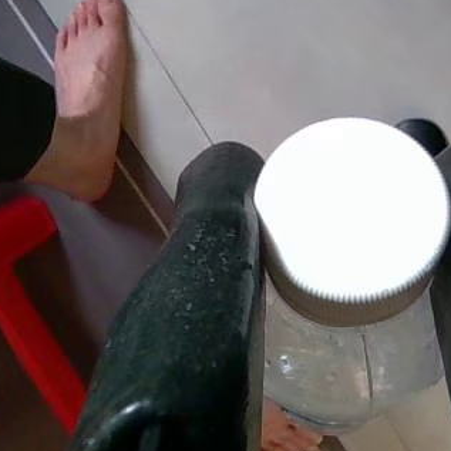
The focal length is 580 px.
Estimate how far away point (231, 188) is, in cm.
8.4
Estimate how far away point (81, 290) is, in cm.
70.8
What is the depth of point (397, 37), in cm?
62.6
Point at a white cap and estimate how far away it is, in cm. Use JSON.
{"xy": [352, 197], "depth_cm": 8.2}
